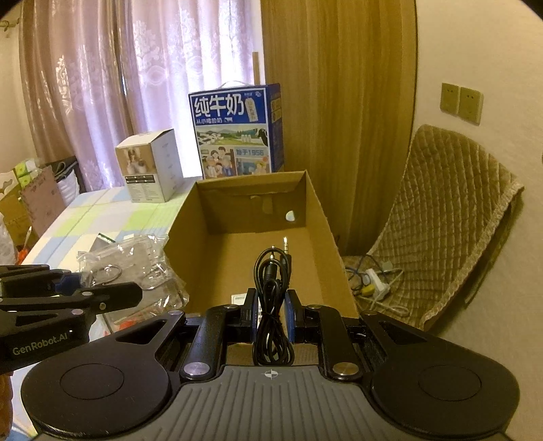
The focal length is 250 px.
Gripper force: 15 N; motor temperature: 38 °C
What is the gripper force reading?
The gripper force reading is 15 N.

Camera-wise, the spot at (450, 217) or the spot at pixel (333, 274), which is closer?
spot at pixel (333, 274)

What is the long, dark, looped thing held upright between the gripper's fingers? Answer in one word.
Cable

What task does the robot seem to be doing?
Putting a cable into a box

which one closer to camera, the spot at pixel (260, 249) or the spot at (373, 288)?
spot at pixel (260, 249)

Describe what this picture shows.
A black gripper holds a bundled black cable in front of an open brown box on a table, with other boxes, a window and yellowish curtains behind.

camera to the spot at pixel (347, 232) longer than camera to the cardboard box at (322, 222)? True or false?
True

